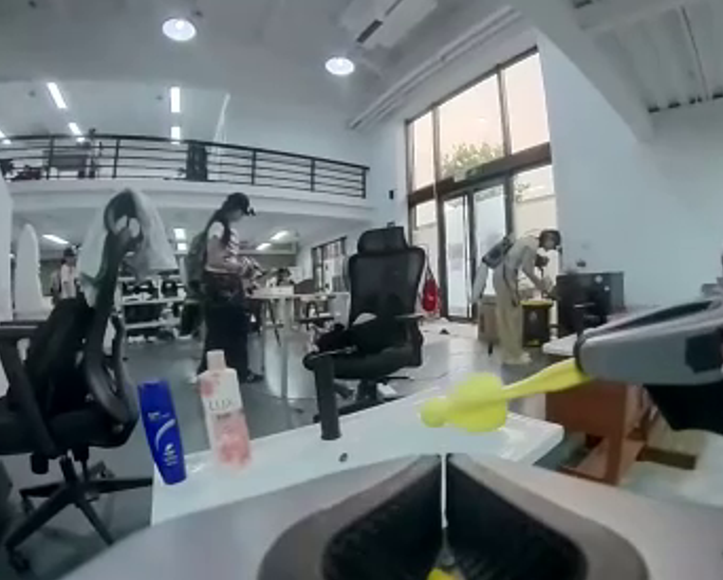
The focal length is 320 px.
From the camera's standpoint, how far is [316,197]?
21.516 ft

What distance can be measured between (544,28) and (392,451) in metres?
2.330

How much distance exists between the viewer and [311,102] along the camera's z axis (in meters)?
6.169

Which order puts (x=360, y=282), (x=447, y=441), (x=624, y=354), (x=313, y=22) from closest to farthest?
(x=624, y=354) < (x=447, y=441) < (x=360, y=282) < (x=313, y=22)

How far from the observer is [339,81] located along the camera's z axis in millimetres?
5968

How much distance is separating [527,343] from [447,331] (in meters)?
1.514

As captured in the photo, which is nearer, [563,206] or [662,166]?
[662,166]

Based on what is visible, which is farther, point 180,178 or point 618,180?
point 180,178

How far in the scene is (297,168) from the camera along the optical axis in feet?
20.918

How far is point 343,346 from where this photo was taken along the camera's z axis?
66.08 inches

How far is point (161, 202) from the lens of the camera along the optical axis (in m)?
5.210

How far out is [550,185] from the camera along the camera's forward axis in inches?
144.13

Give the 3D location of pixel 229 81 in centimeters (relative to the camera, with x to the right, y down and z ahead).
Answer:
(-256.0, -373.8, 523.8)

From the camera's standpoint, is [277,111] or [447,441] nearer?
[447,441]

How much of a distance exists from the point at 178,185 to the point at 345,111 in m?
3.733

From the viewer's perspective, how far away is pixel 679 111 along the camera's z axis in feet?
6.493

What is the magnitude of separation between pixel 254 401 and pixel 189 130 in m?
5.433

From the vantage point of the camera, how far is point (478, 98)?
456.5 centimetres

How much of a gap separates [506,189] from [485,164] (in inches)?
23.85

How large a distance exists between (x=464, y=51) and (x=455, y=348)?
14.481ft

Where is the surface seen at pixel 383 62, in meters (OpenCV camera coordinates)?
(0.232, -4.186, 5.168)

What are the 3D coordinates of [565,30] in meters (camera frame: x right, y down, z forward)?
(1.168, -1.656, 1.377)

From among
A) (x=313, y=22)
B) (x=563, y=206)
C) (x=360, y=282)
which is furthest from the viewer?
(x=313, y=22)
